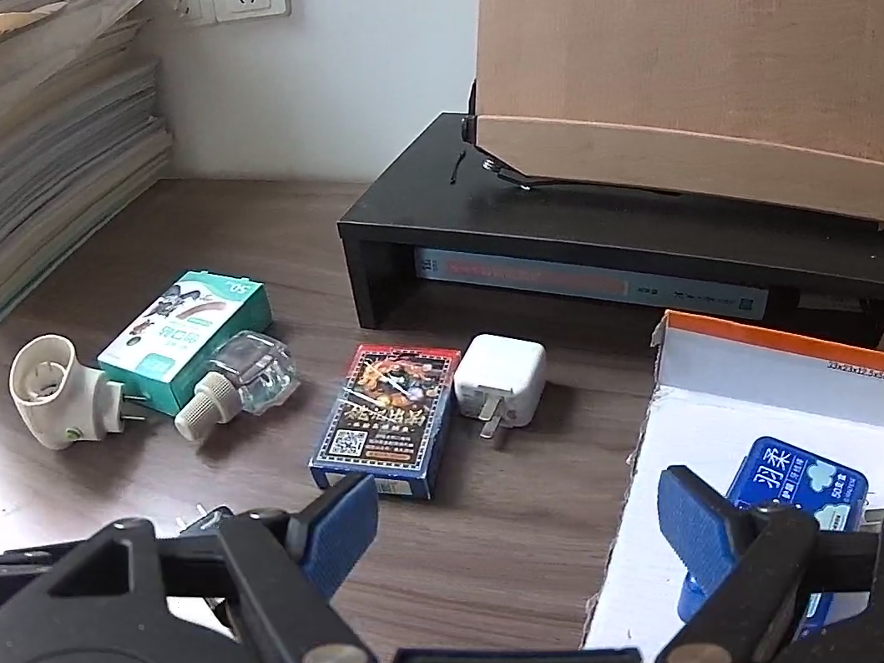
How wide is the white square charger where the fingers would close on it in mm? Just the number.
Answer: 45
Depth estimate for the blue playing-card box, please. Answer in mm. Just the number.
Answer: 297
